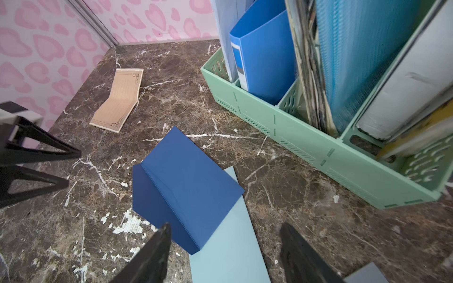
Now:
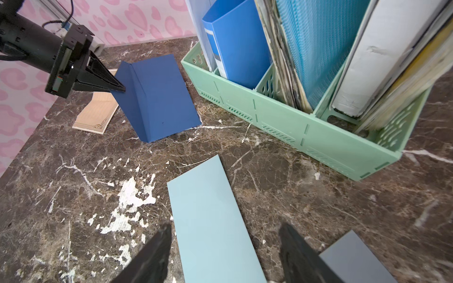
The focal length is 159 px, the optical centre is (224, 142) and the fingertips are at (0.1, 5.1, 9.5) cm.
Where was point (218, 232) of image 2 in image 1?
[229, 246]
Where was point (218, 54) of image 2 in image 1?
[242, 68]
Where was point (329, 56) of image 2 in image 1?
[360, 77]
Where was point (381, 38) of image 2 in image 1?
[424, 66]
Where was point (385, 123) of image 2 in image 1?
[416, 151]
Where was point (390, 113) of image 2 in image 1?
[424, 142]
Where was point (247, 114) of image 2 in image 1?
[265, 127]
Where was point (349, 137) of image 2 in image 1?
[377, 167]
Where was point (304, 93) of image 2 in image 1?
[330, 115]
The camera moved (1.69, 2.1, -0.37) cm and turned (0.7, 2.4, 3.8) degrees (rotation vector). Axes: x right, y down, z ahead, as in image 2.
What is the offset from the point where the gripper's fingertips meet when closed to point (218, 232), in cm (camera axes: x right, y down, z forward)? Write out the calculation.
Match in image 1: (229, 246)
Lens distortion: small
Without the rotation = (229, 246) rotated by (-0.7, -2.4, -3.8) degrees = (229, 248)
Parallax in y = 248 - 232 = 16 px
Pixels from centre = 248 - 142 = 106 px
Depth = (focal length * move down - pixels from centre * move ahead) / parallax = (159 * 2.1 - 106 * (-0.37)) / 16 = (333.9 - (-39.22)) / 16 = 373.12 / 16 = 23.3 cm
Right of the camera ~ -1.0 cm
Down from the camera ~ 12.4 cm
From the fingertips = (right, down, depth) - fingertips = (-1.0, 12.4, 23.3) - (0.1, 5.1, 9.5) = (-1.1, 7.3, 13.8) cm
Between the fingers? no
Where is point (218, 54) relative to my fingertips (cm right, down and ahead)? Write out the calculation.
Match in image 1: (242, 68)
Lens distortion: small, but non-square pixels can throw off triangulation
Depth ~ 21.4 cm
Right of the camera ~ -0.8 cm
Down from the camera ~ -11.0 cm
From the fingertips = (right, down, depth) - fingertips = (-0.8, -11.0, 21.4) - (0.1, 5.1, 9.5) = (-0.9, -16.1, 11.9) cm
Between the fingers? no
